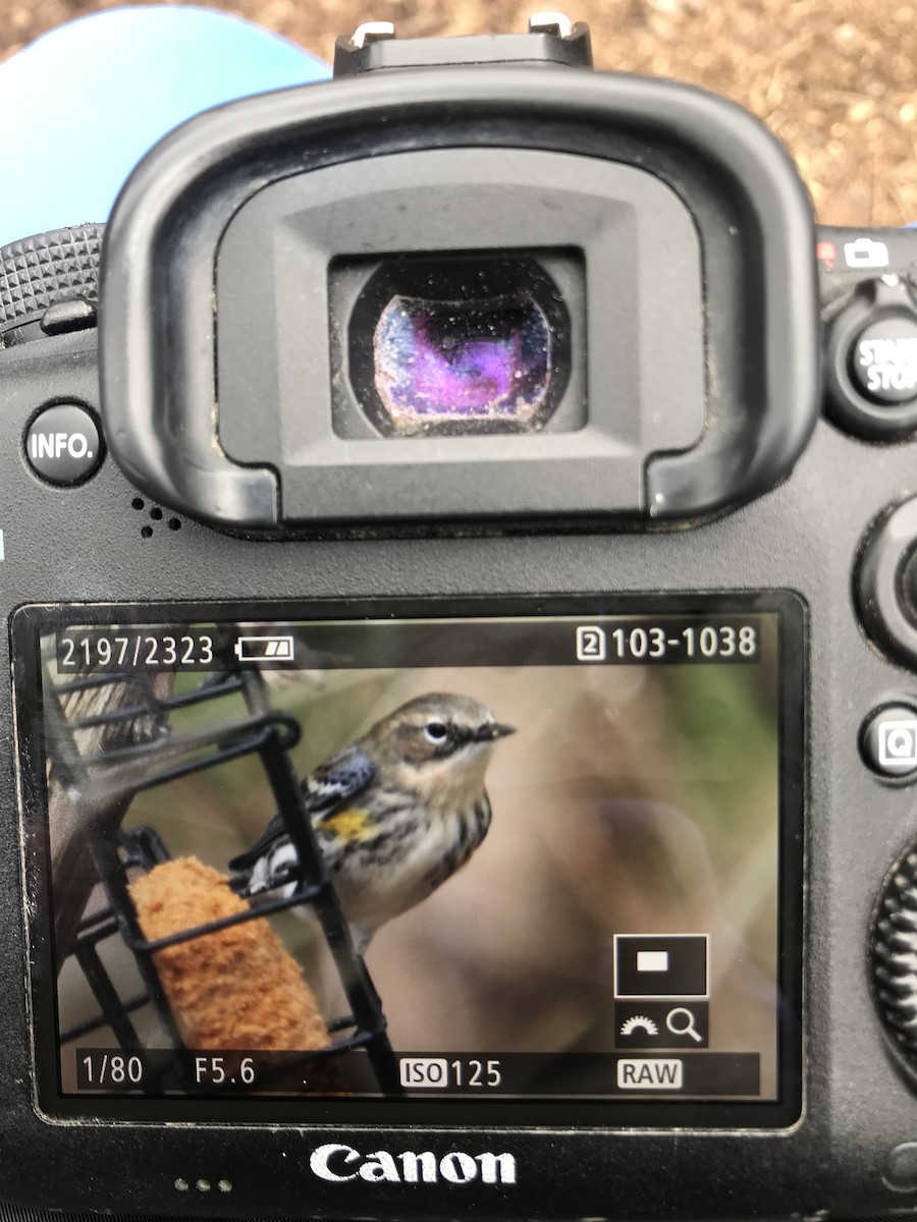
The canon logo is at a depth of 155 millimeters.
The span of the canon logo along its longest direction is 18 millimeters.
